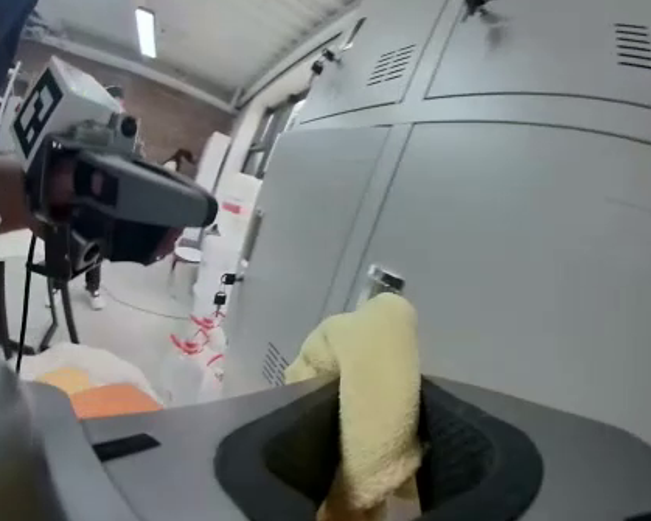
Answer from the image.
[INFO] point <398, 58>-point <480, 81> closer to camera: Point <480, 81>.
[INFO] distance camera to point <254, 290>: 400 mm.
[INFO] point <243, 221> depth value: 1678 mm.
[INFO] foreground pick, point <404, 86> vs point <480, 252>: Point <480, 252>.
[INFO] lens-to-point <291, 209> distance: 348 mm.
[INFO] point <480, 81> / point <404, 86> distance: 97 mm.
